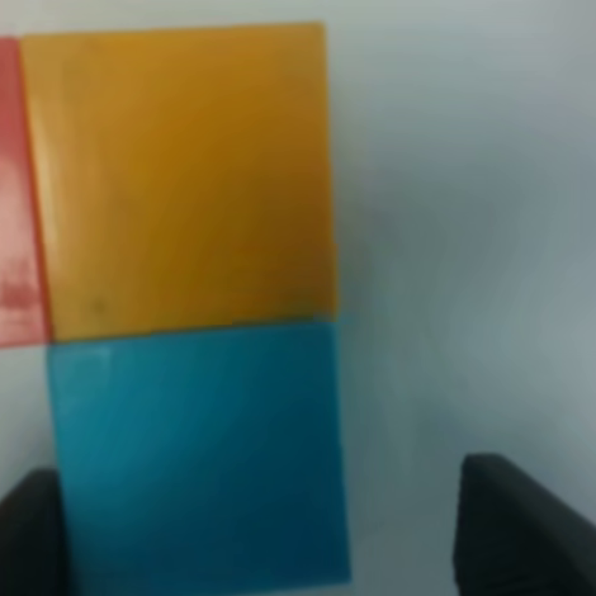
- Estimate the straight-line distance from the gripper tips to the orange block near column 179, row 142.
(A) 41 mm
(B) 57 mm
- B
